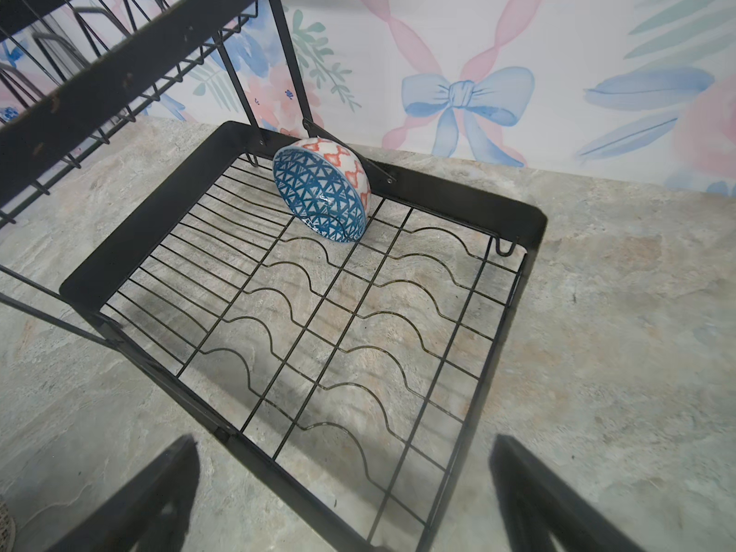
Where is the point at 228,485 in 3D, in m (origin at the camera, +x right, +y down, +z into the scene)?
(-0.123, 0.173, 0.263)

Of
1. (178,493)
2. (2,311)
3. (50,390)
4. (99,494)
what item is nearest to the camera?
(178,493)

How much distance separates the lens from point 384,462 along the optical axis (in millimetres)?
259

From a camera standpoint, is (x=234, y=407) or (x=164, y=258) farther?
(x=164, y=258)

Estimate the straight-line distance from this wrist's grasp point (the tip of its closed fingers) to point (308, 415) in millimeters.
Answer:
205

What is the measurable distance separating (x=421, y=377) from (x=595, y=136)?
0.306 meters

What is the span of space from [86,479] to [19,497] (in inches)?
2.81

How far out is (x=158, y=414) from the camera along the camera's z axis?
0.299m

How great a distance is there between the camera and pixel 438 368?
0.282 meters

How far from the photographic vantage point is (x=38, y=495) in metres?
0.274

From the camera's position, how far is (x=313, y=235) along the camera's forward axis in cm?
37.6

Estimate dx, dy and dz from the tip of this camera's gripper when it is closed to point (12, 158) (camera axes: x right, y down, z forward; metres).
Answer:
(-0.127, -0.092, 0.013)

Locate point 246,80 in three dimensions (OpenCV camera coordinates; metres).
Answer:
(-0.182, -0.273, 0.449)

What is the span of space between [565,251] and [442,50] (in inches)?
9.34

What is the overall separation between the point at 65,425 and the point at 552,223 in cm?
56.2

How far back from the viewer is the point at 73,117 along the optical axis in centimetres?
11.8

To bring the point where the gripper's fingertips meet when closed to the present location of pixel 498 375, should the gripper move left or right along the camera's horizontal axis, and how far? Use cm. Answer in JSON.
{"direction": "right", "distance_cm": 12.3}

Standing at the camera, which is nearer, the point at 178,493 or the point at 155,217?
the point at 178,493

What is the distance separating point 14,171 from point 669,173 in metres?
0.519

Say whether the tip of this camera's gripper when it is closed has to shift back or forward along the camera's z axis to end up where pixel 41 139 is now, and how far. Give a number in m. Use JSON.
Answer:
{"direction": "forward", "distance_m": 0.018}

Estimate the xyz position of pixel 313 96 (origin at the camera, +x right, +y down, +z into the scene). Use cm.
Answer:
(-7.9, -23.7, 43.1)

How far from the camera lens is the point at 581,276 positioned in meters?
0.322

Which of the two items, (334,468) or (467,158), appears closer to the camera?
(334,468)

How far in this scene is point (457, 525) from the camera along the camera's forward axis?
238 millimetres

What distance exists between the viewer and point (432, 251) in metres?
0.335

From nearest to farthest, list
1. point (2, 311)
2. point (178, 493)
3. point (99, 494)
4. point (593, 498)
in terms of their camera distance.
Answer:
point (178, 493)
point (593, 498)
point (99, 494)
point (2, 311)

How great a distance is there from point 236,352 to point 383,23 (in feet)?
1.189
